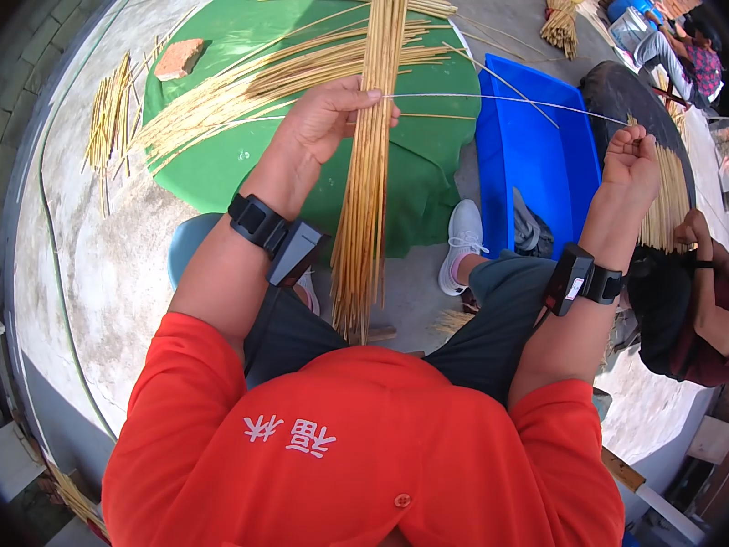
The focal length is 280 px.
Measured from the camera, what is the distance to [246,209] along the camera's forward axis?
233 mm

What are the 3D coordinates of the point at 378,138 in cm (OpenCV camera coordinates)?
(1.4, -14.1, 27.0)

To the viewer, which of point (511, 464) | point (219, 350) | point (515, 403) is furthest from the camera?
point (515, 403)

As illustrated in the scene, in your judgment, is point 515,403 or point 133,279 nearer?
point 515,403

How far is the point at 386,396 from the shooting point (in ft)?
0.775

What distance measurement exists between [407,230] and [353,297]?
0.324 metres

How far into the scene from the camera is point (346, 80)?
0.800ft

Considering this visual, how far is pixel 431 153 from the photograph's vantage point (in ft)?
1.726

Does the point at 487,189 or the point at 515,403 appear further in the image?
the point at 487,189

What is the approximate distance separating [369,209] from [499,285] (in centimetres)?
22.9

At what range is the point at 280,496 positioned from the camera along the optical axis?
0.429ft

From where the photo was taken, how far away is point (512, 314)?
325mm

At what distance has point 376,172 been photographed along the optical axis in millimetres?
296

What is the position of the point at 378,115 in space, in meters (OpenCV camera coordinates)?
(0.014, -0.160, 0.253)

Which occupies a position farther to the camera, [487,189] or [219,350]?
[487,189]

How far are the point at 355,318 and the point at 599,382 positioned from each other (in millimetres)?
1122

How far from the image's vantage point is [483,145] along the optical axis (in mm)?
707

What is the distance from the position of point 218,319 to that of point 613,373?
1.416 m

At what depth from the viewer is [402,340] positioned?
766 mm

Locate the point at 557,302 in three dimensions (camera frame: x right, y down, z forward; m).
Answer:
(0.186, 0.028, 0.222)

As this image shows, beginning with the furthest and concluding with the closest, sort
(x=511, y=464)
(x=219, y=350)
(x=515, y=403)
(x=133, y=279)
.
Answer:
(x=133, y=279), (x=515, y=403), (x=219, y=350), (x=511, y=464)

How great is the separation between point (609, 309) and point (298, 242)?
1.057 ft

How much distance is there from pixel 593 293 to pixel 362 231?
27.7cm
